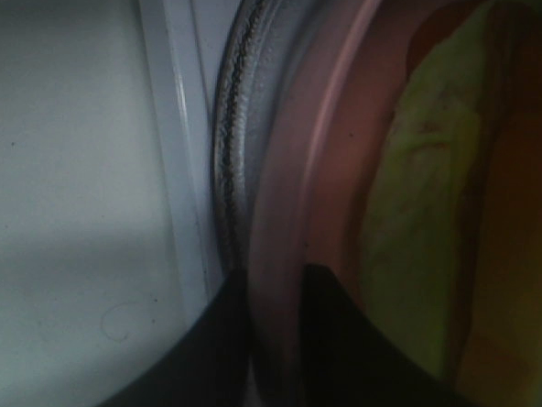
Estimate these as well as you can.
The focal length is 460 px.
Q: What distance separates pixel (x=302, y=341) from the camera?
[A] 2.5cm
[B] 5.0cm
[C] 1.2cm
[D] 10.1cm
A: [D]
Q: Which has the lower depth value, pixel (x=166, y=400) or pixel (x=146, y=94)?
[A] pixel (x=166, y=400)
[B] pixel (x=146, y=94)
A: [A]
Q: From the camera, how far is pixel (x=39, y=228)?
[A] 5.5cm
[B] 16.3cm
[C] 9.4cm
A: [B]
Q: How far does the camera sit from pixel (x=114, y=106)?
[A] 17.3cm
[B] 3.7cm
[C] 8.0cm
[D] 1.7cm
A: [A]
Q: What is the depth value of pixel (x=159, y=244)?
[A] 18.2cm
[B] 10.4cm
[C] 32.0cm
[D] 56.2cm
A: [A]
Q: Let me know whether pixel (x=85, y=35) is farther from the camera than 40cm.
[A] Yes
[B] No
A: [B]
